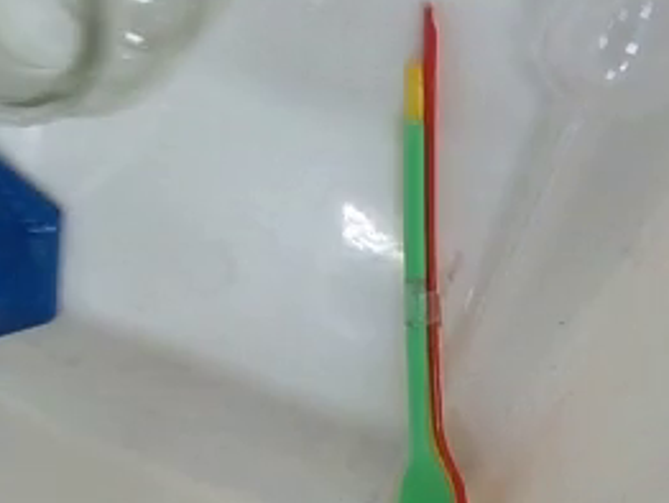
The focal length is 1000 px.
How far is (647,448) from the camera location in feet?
0.86

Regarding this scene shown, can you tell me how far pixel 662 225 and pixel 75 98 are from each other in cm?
14.4

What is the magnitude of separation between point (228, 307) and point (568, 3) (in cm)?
10.8

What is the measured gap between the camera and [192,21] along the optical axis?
23.5cm

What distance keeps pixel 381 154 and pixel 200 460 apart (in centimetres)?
10.4

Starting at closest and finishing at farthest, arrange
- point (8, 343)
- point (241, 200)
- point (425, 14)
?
point (425, 14), point (241, 200), point (8, 343)

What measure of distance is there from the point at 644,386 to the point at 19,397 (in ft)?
0.56

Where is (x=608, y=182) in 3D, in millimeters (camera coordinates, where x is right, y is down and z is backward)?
(63, -15, -238)

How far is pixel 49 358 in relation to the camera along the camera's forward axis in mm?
273

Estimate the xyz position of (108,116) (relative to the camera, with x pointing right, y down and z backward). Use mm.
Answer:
(-55, -32, -245)

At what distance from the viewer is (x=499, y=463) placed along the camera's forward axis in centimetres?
27.0

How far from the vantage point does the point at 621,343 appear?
25.3cm

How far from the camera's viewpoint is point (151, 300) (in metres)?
0.26

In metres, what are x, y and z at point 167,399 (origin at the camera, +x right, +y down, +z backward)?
(-0.047, 0.041, -0.274)

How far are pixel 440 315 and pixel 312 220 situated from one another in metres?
0.04

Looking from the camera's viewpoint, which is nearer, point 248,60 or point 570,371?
point 248,60

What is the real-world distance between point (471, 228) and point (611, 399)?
0.06m

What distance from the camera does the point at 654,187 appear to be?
0.780ft

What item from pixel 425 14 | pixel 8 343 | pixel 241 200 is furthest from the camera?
pixel 8 343

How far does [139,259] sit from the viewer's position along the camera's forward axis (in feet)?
0.85

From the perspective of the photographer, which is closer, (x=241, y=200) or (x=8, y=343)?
(x=241, y=200)

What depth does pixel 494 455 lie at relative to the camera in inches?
10.59
